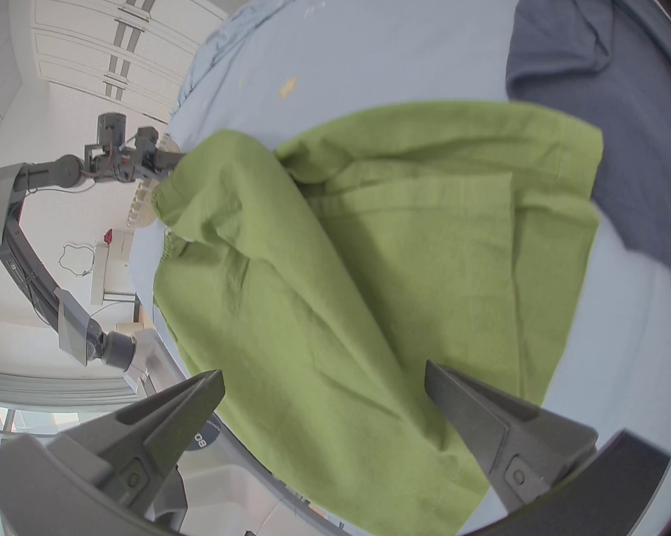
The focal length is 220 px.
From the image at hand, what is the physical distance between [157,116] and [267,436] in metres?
2.795

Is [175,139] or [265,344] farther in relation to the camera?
[175,139]

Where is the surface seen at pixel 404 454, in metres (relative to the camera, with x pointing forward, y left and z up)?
(0.095, -0.040, -0.103)

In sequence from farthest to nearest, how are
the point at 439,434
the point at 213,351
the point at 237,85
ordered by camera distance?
the point at 237,85
the point at 213,351
the point at 439,434

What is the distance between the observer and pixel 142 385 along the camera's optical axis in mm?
319

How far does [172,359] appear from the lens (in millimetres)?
344

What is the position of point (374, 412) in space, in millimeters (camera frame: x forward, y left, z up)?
(109, -23, -82)

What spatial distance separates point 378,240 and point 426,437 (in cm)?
11.1

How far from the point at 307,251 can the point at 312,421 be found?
111 mm

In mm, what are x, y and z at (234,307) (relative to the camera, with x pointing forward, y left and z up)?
(194, 97, -39)

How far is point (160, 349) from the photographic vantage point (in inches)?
14.30

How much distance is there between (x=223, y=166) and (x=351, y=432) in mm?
202

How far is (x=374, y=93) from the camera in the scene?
15.0cm

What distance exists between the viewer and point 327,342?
0.130 m

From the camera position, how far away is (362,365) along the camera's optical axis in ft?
0.340

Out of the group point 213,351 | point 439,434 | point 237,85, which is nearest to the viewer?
point 439,434

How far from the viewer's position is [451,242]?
107mm

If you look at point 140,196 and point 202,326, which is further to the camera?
point 140,196

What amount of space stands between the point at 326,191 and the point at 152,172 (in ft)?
1.122

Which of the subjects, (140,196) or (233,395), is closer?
(233,395)

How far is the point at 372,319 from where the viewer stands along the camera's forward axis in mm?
110

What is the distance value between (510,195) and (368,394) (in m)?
0.127

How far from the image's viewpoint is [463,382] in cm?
7.4
